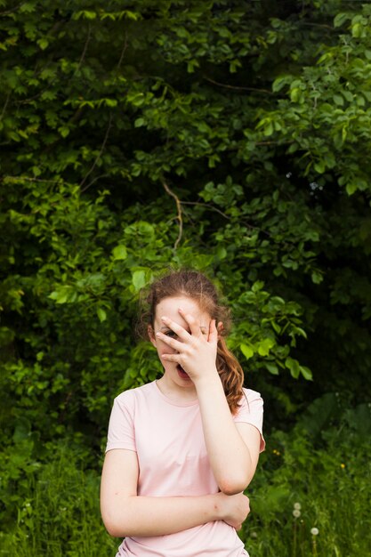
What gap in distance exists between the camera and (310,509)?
13.5 ft

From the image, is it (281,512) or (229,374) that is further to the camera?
(281,512)

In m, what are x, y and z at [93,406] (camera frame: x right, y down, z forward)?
(-0.57, 0.79, 4.70)

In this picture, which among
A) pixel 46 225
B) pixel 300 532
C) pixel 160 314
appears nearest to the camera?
pixel 160 314

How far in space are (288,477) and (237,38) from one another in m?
2.92

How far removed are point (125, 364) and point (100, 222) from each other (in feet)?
2.91

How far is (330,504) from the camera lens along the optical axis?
4133 mm

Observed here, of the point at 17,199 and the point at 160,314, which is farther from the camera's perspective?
the point at 17,199

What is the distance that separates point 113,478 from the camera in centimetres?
192

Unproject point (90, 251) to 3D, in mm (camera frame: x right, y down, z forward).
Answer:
(-589, -168, 4684)

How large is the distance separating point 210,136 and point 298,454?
84.8 inches

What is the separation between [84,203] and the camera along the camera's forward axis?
4.77 meters

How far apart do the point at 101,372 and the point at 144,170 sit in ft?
4.45

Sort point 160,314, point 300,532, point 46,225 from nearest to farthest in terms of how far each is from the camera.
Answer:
point 160,314 → point 300,532 → point 46,225

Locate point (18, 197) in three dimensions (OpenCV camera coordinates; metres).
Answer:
(-1.13, -0.55, 5.10)

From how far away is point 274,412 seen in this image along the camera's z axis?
5.64 metres

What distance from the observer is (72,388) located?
5.05 m

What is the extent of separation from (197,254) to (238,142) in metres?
1.13

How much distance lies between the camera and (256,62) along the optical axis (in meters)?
5.34

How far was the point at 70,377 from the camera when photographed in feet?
16.7

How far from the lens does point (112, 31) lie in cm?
508

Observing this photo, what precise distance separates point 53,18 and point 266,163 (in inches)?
69.1

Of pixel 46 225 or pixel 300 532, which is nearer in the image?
pixel 300 532
